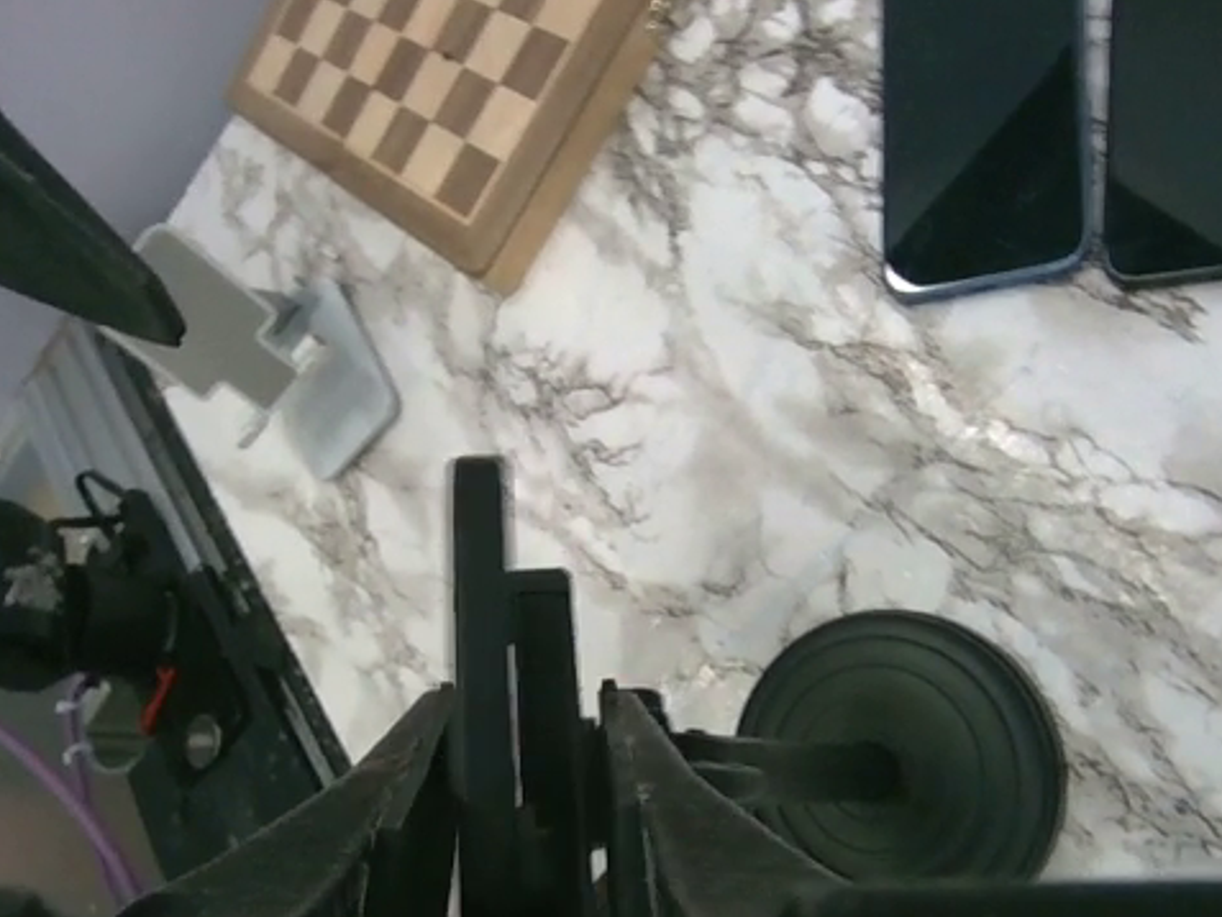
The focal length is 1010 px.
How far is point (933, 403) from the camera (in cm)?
36.2
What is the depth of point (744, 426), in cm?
40.5
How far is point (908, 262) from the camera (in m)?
0.369
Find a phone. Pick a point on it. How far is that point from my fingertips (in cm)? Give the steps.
Where the fingertips would meet: at (531, 710), depth ~ 14.9 cm
Phone: at (985, 32), depth ~ 36.2 cm
Ahead = object depth - fingertip depth = 36.2 - 14.9 = 21.3 cm
Right of the fingertips ~ 15.6 cm
Down from the fingertips ~ -21.8 cm
Straight-line distance = sqrt(ahead**2 + right**2 + down**2) = sqrt(21.3**2 + 15.6**2 + (-21.8)**2) = 34.2 cm
